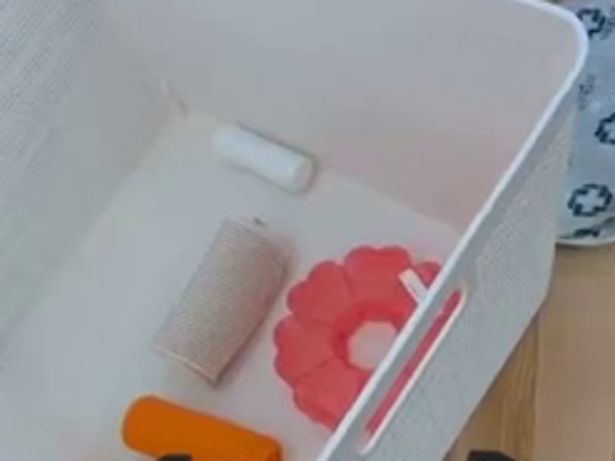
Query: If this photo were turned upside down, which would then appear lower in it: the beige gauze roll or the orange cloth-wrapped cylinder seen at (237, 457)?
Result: the beige gauze roll
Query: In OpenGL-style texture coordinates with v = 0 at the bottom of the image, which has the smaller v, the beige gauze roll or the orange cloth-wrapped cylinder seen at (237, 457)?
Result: the orange cloth-wrapped cylinder
